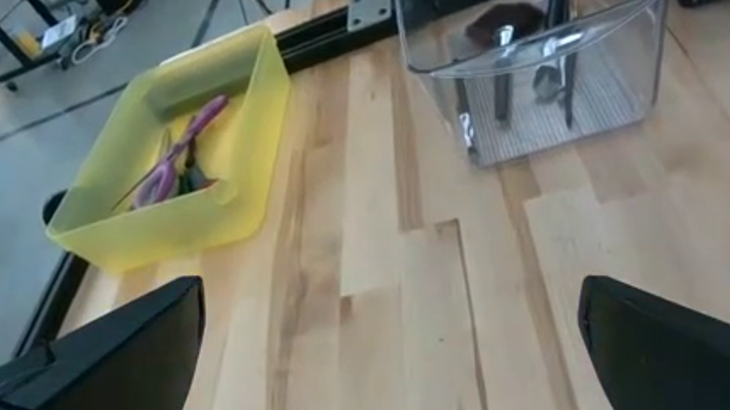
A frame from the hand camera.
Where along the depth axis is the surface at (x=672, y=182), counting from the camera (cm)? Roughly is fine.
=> About 34cm
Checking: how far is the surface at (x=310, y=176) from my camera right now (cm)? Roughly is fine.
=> About 48cm
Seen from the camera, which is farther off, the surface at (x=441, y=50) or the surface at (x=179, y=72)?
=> The surface at (x=179, y=72)
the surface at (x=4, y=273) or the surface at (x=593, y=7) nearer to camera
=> The surface at (x=593, y=7)
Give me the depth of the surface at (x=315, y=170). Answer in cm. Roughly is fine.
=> About 48cm
